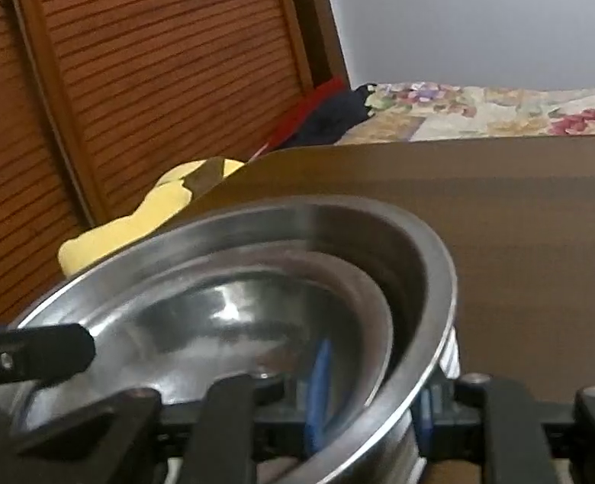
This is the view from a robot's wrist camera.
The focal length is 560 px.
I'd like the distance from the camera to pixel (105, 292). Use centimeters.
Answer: 23
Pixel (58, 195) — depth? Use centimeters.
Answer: 90
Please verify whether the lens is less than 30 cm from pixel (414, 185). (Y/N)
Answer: N.
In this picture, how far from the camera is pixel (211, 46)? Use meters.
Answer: 1.12
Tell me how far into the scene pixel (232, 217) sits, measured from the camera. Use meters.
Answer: 0.24
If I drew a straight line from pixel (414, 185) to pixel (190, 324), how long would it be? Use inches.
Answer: 9
